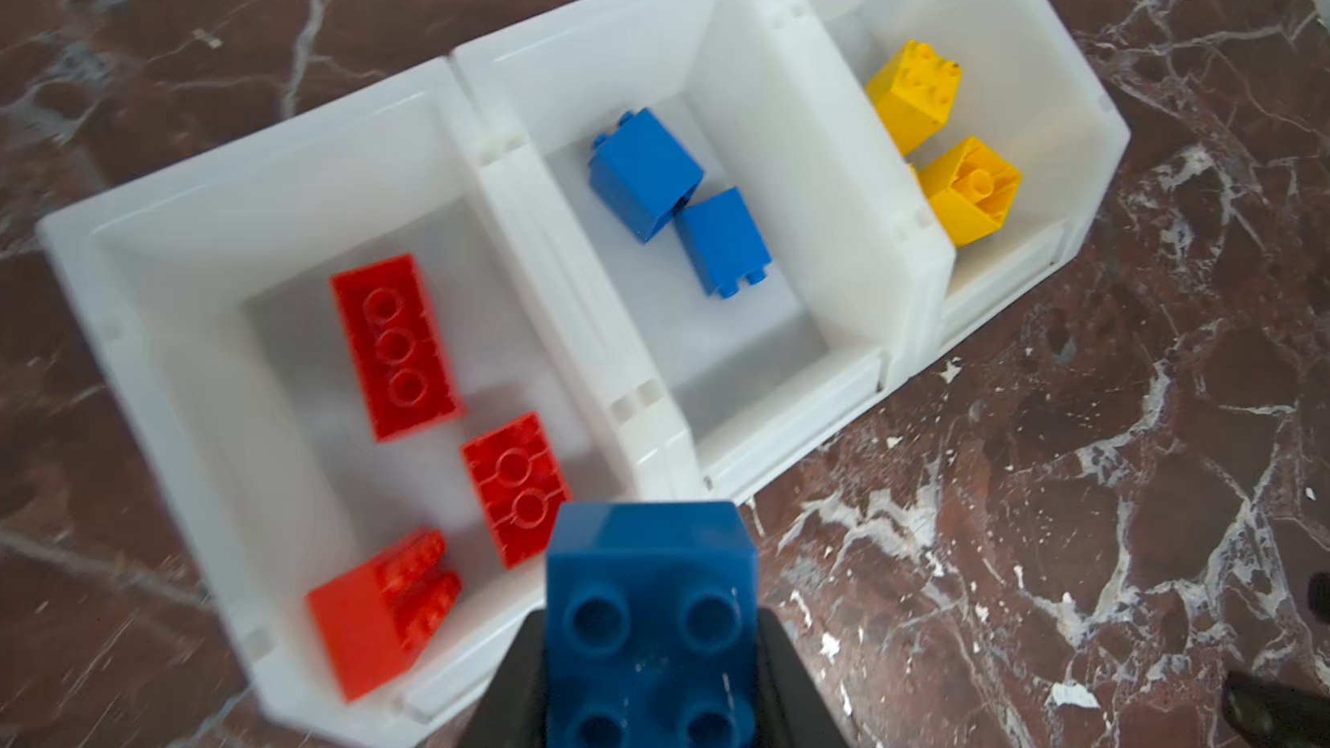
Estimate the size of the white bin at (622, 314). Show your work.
Real size ≈ 36.2 cm
Opposite edges: (172, 509), (1090, 72)
Size in pixels = √((1090 - 172)² + (509 - 72)²) = 1017 px
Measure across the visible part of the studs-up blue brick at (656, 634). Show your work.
Real size ≈ 3.0 cm
Opposite edges: (546, 634), (755, 634)
Size in pixels = 755 - 546 = 209 px
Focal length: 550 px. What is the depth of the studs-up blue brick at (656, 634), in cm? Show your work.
Distance from the camera = focal length × real size / size in pixels = 550 × 3.0 / 209 = 7.9 cm
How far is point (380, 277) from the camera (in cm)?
21.6
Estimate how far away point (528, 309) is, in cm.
23.8
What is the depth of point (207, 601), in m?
0.21
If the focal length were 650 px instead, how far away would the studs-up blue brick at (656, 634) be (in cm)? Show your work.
Distance from the camera = focal length × real size / size in pixels = 650 × 3.0 / 209 = 9.3 cm
